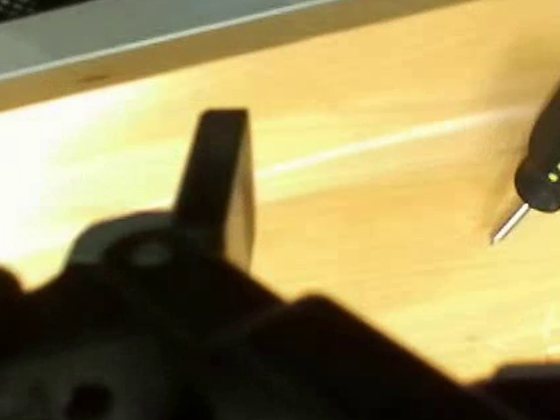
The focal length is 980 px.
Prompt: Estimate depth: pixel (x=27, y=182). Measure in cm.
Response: 42.6 cm

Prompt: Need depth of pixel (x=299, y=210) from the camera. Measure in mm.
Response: 459 mm

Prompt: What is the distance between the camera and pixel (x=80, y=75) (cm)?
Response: 40.2 cm

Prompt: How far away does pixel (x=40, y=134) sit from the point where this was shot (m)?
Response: 0.409 m

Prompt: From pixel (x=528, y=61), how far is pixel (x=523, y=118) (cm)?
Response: 3.2 cm

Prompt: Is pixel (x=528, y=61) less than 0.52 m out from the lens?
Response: yes

